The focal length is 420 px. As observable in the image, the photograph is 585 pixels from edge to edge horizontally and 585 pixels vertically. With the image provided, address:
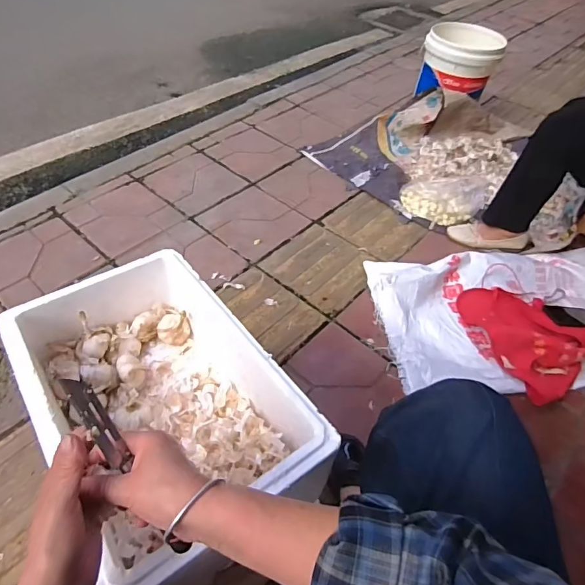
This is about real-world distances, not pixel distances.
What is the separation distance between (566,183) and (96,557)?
1934mm

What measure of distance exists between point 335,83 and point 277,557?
89.93 inches

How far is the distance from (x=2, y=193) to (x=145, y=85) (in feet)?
3.166

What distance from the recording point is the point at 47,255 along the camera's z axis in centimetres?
122.9

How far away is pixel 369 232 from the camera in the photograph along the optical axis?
1447mm

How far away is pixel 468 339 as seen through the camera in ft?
3.869

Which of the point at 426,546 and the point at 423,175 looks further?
the point at 423,175

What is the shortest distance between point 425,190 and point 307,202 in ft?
1.411

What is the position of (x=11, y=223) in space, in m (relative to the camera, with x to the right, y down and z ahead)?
(-0.912, -0.227, 1.294)

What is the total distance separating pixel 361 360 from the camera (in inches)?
43.86

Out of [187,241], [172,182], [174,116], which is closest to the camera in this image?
[187,241]

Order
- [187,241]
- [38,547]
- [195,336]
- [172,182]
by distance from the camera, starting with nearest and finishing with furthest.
1. [38,547]
2. [195,336]
3. [187,241]
4. [172,182]

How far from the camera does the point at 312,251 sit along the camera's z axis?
4.462 ft

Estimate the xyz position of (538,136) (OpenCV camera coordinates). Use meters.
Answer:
(0.679, -0.437, 1.218)

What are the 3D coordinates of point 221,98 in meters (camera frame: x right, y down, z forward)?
(-0.366, -0.993, 2.111)

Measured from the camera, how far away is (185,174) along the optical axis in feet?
5.117

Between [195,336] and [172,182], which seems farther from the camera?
[172,182]

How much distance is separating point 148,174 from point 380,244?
89.7cm

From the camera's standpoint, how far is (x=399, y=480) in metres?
0.534

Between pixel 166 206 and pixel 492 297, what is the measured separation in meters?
1.070

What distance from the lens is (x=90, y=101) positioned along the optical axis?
1.891 m

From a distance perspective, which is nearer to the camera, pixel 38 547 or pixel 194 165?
pixel 38 547

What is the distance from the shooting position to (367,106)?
2.045m
